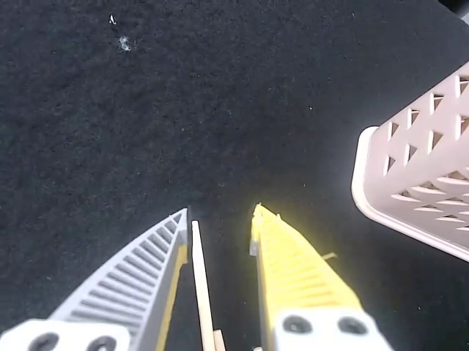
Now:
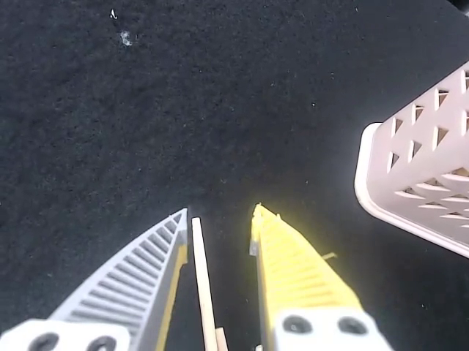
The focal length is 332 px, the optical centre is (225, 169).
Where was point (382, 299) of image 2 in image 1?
[380, 301]
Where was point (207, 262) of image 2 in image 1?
[205, 265]
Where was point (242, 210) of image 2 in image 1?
[241, 212]
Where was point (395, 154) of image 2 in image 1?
[391, 158]
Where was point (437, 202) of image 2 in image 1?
[432, 205]
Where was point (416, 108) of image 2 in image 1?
[412, 112]
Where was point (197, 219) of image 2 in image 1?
[195, 222]
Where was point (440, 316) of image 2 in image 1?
[437, 318]
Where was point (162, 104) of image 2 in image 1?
[160, 109]
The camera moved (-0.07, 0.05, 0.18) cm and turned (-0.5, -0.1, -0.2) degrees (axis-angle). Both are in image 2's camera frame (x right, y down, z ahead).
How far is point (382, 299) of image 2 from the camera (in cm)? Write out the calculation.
Match in image 1: (380, 301)
Lens distortion: small
Corrected for the turn = (380, 301) rotated by (0.5, 0.1, 0.2) degrees = (380, 298)
Disparity in x = 380 - 382 = -2 px, too small to triangulate
Depth by eye ≈ 19.5 cm
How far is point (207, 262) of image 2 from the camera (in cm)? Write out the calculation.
Match in image 1: (205, 265)
Lens distortion: small
Corrected for the turn = (205, 265) rotated by (0.5, 0.1, 0.2) degrees = (205, 262)
Disparity in x = 205 - 207 = -2 px, too small to triangulate
Depth by eye ≈ 17.6 cm
